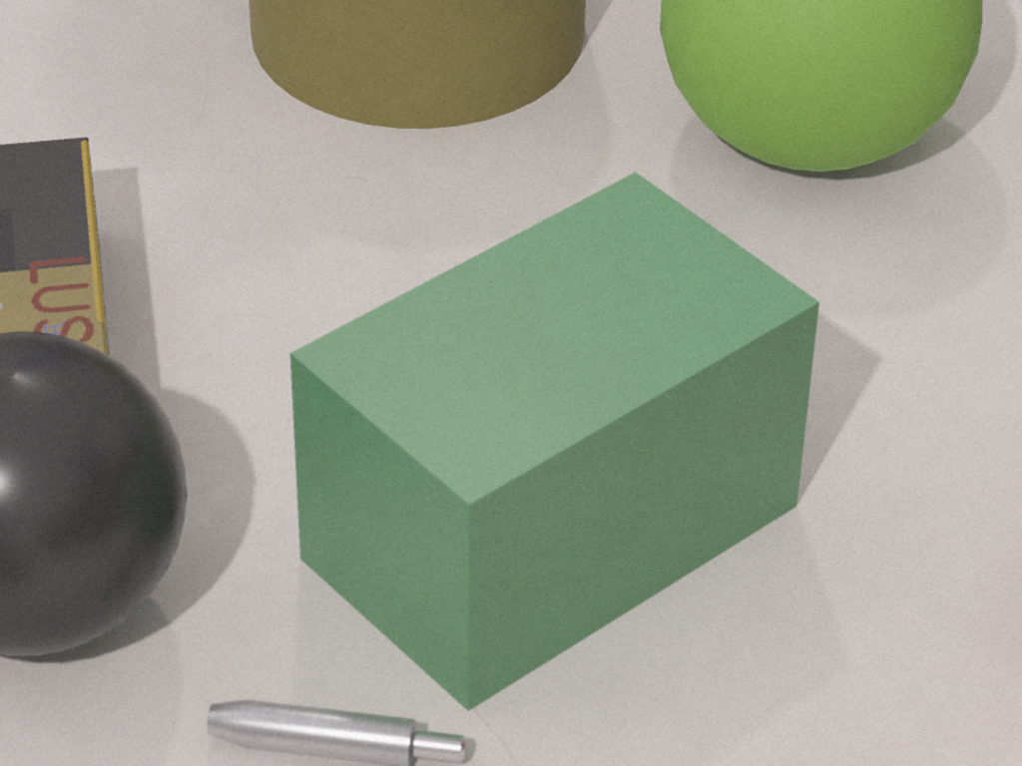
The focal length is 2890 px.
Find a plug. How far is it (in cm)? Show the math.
Pixel: (329, 733)
Edges: (208, 718), (466, 749)
Apparent size = sqrt((466 - 208)^2 + (749 - 718)^2) = 260 px
Physical size: about 5.3 cm
Depth = focal length * physical size / apparent size = 2890 * 5.3 / 260 = 58.9 cm
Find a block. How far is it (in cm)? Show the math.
Pixel: (550, 433)
Edges: (315, 572), (785, 278)
Apparent size = sqrt((785 - 315)^2 + (572 - 278)^2) = 554 px
Physical size: about 11.9 cm
Depth = focal length * physical size / apparent size = 2890 * 11.9 / 554 = 62.1 cm
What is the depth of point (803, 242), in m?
0.714
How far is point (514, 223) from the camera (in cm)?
71.8
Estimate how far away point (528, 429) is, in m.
0.574
